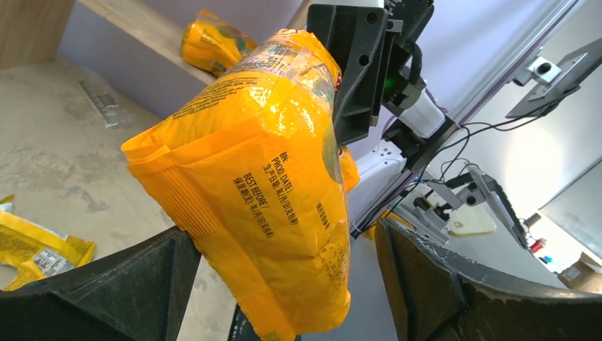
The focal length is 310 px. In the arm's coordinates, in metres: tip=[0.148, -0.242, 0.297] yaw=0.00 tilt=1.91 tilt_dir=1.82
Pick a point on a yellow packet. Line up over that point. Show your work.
Yellow packet: at (235, 163)
Where the gripper would land: below the picture
Error right in the picture ~ -0.038 m
Error up in the picture ~ -0.037 m, after correcting for the viewing angle (in raw pixels, the point is above the landing spot)
Picture right, in the arm's axes = (cos(yaw), sin(yaw)) = (cos(0.00), sin(0.00)) = (1.000, 0.000)
Picture up, in the arm's axes = (-sin(yaw), cos(yaw)) = (0.000, 1.000)
Move = error right * picture right + error up * picture up = -0.038 * (1.000, 0.000) + (-0.037) * (0.000, 1.000) = (-0.038, -0.037) m
New position = tip + move = (0.148, -0.242) + (-0.038, -0.037) = (0.110, -0.279) m
Distance to move = sqrt((-0.038)**2 + (-0.037)**2) = 0.053 m
Lined up to begin with (within 0.02 m)? 0.053 >= 0.02, so no
